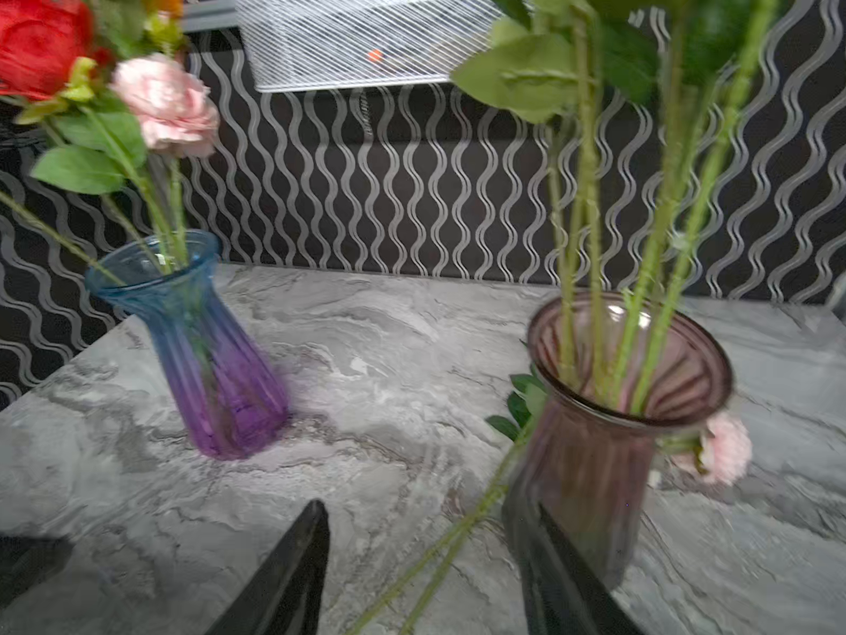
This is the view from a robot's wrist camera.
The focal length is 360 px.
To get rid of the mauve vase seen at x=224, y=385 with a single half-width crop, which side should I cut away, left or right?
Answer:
left
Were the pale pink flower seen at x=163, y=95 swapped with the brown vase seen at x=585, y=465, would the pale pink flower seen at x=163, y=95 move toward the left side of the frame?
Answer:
no
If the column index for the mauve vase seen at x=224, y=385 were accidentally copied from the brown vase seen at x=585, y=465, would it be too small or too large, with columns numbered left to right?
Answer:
too large
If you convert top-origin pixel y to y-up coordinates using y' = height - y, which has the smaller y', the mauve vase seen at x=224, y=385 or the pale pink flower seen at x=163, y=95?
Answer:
the mauve vase
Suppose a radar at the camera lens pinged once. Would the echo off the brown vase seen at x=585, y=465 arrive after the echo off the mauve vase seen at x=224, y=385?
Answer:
no
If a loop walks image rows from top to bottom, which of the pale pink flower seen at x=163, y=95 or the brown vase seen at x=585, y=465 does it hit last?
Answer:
the brown vase
